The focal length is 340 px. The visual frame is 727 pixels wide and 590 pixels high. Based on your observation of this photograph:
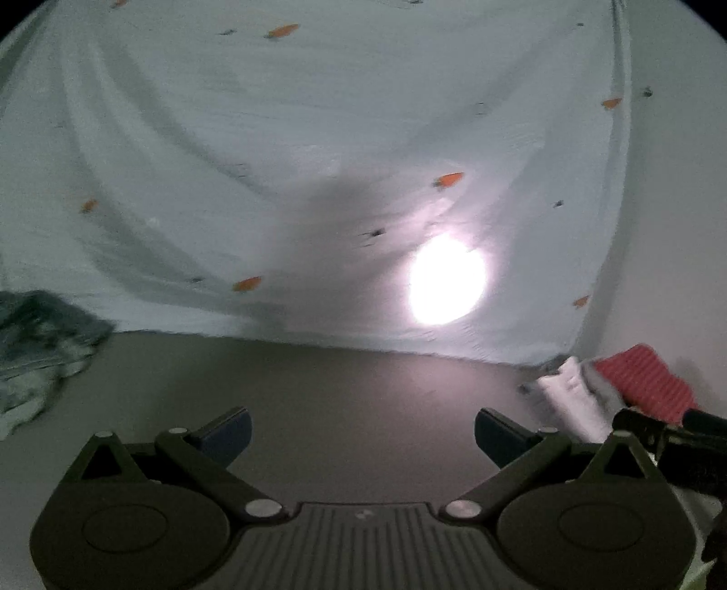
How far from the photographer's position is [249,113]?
0.562m

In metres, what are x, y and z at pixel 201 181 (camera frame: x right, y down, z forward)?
(-0.339, -0.313, 0.606)

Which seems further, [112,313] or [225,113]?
[112,313]

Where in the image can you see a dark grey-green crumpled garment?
(41, 345)

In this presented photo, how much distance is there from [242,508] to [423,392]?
26.43 inches

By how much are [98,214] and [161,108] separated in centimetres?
28.7

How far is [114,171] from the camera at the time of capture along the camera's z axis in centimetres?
55.5

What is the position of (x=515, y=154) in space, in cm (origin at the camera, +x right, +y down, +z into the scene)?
(34.7, -41.0, 66.1)

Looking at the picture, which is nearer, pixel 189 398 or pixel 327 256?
pixel 189 398

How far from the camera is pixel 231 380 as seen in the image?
0.643m

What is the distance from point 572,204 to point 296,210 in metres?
0.684

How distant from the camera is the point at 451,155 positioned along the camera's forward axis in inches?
25.66

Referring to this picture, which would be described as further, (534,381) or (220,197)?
(534,381)

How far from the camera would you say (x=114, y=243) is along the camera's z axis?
2.065 ft

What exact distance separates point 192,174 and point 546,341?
3.249 ft

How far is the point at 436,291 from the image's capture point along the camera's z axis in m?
0.787

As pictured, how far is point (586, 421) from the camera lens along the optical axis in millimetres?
548

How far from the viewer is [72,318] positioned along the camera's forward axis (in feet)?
1.842
